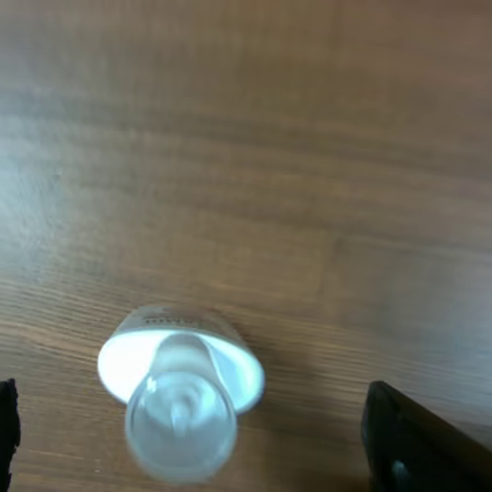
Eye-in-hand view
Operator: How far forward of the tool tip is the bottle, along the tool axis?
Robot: 0.029 m
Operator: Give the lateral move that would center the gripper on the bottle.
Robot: 0.004 m left
